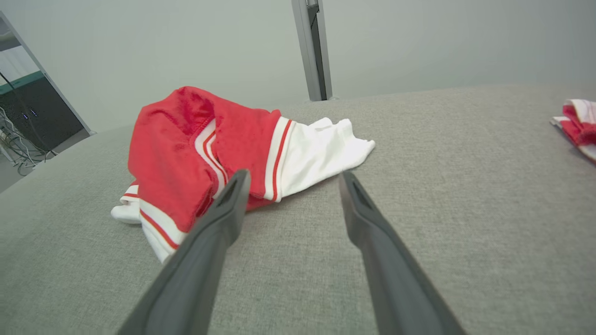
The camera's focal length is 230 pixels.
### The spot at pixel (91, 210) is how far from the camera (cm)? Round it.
The spot at pixel (91, 210) is at a depth of 26cm.

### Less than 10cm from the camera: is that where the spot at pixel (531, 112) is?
Nope.

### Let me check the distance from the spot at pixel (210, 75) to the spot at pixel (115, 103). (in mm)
Between the spot at pixel (210, 75) and the spot at pixel (115, 103), the distance is 452mm.

